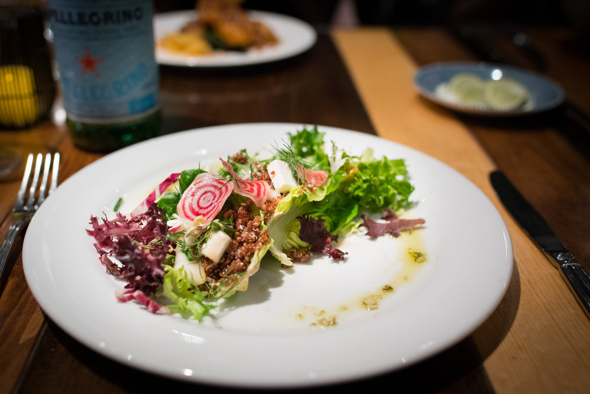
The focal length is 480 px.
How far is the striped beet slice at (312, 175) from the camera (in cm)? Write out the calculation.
Opposite edges: (296, 168), (327, 176)
Real span: about 2.3 cm
Span in the image = sqrt((327 - 296)^2 + (176 - 168)^2) = 32 px
Depth = focal length * real span / span in the image = 480 * 2.3 / 32 = 34.5 cm
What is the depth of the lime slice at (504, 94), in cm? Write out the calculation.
Opposite edges: (484, 94), (529, 94)
Real span: about 5.2 cm
Span in the image = 529 - 484 = 45 px
Depth = focal length * real span / span in the image = 480 * 5.2 / 45 = 55.5 cm
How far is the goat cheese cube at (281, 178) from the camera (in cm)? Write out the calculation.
Opposite edges: (274, 159), (288, 191)
Real span: about 2.4 cm
Span in the image = sqrt((288 - 274)^2 + (191 - 159)^2) = 35 px
Depth = focal length * real span / span in the image = 480 * 2.4 / 35 = 32.9 cm
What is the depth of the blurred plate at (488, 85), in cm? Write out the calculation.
Opposite edges: (414, 82), (564, 95)
Real span: about 19.2 cm
Span in the image = sqrt((564 - 414)^2 + (95 - 82)^2) = 151 px
Depth = focal length * real span / span in the image = 480 * 19.2 / 151 = 61.0 cm
